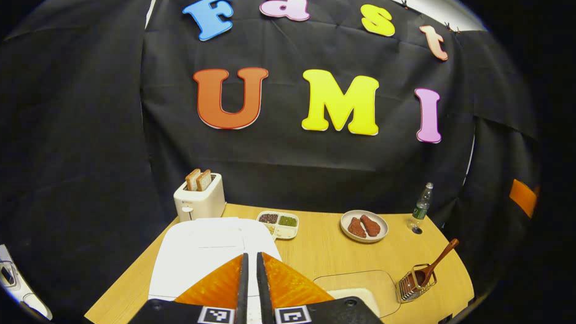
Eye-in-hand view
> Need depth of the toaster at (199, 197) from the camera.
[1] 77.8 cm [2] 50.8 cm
[2] 50.8 cm
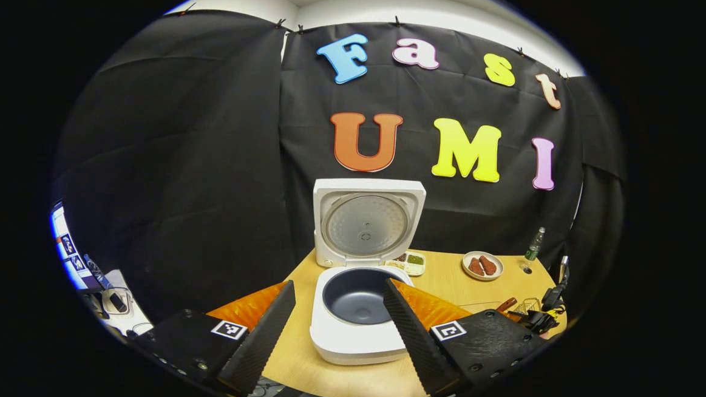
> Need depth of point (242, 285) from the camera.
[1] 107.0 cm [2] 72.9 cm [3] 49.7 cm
[2] 72.9 cm
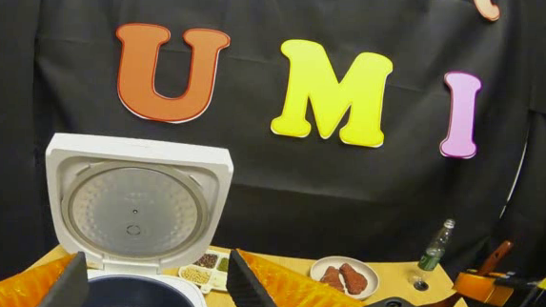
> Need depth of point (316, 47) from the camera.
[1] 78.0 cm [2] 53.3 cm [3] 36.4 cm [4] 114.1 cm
[1] 78.0 cm
